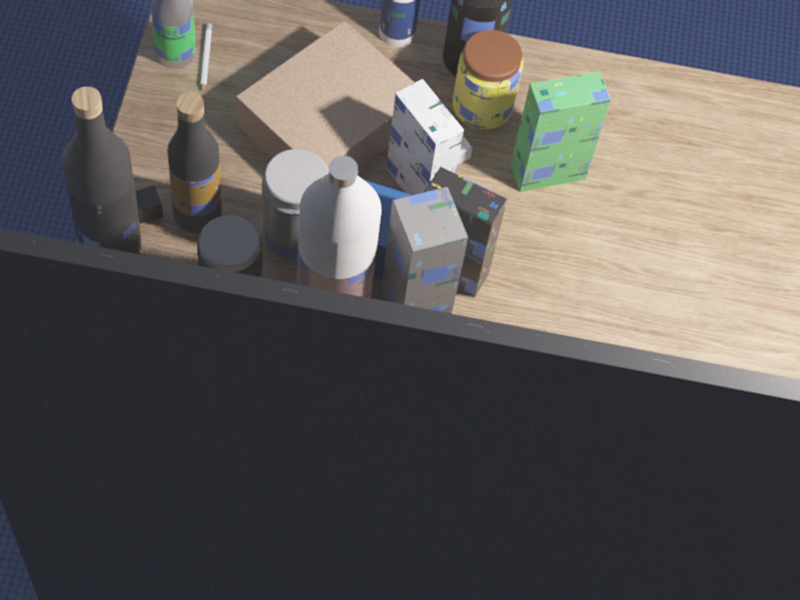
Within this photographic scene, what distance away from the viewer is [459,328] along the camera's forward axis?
52.78 inches

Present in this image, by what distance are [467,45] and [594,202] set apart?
0.256 metres

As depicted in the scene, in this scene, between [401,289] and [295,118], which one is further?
[295,118]

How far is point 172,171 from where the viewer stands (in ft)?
6.178

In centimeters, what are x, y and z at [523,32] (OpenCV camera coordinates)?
(23.9, -51.7, 311.4)

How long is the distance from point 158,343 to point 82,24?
1738 mm

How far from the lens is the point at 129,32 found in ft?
9.988

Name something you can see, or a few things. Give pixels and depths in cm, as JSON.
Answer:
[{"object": "box", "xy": [421, 138], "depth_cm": 190.6}, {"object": "bottle", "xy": [338, 231], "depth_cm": 171.2}]

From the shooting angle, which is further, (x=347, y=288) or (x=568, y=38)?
(x=568, y=38)

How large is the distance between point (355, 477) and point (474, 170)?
56.6 cm

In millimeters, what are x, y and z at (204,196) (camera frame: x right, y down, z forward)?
(-232, -123, 1914)

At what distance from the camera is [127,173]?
5.920ft

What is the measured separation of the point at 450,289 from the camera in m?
1.868

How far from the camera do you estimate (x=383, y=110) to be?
2.016m

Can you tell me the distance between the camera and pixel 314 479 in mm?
1655

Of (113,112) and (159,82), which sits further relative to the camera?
(113,112)

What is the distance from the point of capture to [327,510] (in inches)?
67.84

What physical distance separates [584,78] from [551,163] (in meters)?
0.129
